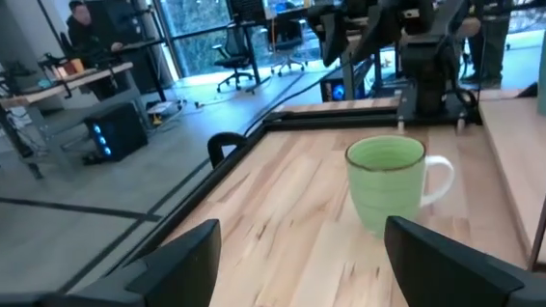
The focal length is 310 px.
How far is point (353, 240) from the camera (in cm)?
38.6
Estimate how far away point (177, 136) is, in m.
3.555
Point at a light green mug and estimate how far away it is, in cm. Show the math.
Position in the image: (383, 188)
Edges: (352, 199), (428, 155)
Size in the image = sqrt((428 - 352)^2 + (199 - 155)^2) = 88 px
True size ≈ 9.4 cm
Distance = focal length * true size / size in the image = 310 * 9.4 / 88 = 33.1 cm
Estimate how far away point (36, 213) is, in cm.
255.1
